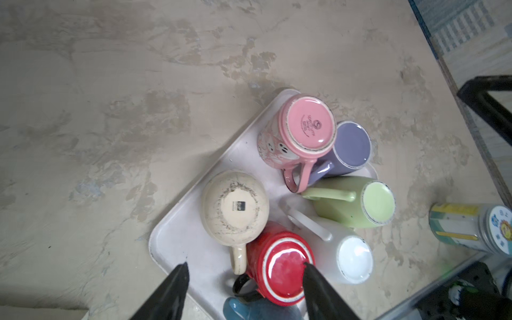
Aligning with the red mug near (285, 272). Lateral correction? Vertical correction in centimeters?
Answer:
5.2 cm to the right and 13.9 cm down, then it's aligned.
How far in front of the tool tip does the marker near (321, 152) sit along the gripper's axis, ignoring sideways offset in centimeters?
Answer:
I don't see a marker.
